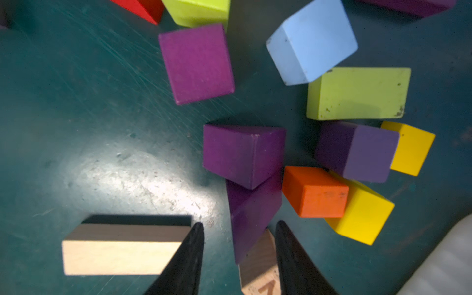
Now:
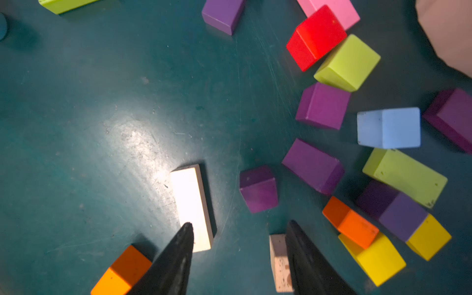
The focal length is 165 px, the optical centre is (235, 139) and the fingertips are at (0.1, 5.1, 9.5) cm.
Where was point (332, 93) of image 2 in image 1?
[195, 39]
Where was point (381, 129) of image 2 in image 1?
[295, 55]
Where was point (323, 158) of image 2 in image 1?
[239, 139]
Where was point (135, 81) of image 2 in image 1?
out of view
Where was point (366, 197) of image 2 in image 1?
[323, 148]
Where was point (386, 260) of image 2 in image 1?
[371, 213]
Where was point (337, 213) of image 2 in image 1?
[294, 192]
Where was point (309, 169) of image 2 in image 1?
[231, 162]
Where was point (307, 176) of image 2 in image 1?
[233, 173]
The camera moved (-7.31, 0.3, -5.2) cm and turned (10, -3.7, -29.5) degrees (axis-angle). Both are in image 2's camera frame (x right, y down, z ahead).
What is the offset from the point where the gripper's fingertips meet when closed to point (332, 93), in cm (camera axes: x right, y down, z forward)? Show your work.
Match in image 1: (195, 39)
Lens distortion: small
Corrected for the turn = (195, 39) rotated by (-10, 3.7, 29.5) degrees = (251, 71)
Parallax in x = 251 - 332 = -81 px
Pixels from centre = 251 - 235 = 16 px
Depth = (focal length · move right - pixels from centre · move ahead) / parallax = (165 · (-7.31) - 16 · (-5.2)) / (-81) = (-1206.15 - (-83.2)) / (-81) = -1122.95 / (-81) = 13.9 cm
Right of the camera ≈ 8.1 cm
Down from the camera ≈ -3.6 cm
From the fingertips = (right, down, depth) - fingertips = (8.1, -3.6, 13.9) - (0.1, 5.1, 9.5) = (8.0, -8.7, 4.4) cm
If I closed now, would that point be between the fingertips? no
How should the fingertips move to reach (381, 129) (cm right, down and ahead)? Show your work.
Match in image 1: (295, 55)
Lens distortion: small
Corrected for the turn = (295, 55) rotated by (-10, 3.7, 29.5) degrees = (330, 126)
Parallax in x = 330 - 381 = -51 px
Pixels from centre = 330 - 235 = 95 px
Depth = (focal length · move right - pixels from centre · move ahead) / parallax = (165 · (-7.31) - 95 · (-5.2)) / (-51) = (-1206.15 - (-494)) / (-51) = -712.15 / (-51) = 14.0 cm
Right of the camera = (x - centre x) · depth / focal length = (381 - 235) · 14.0 / 165 = 12.4 cm
Down from the camera = (y - centre y) · depth / focal length = (129 - 139) · 14.0 / 165 = -0.8 cm
From the fingertips = (right, down, depth) - fingertips = (12.4, -0.8, 14.0) - (0.1, 5.1, 9.5) = (12.3, -5.9, 4.5) cm
If I closed now, would that point be between the fingertips? no
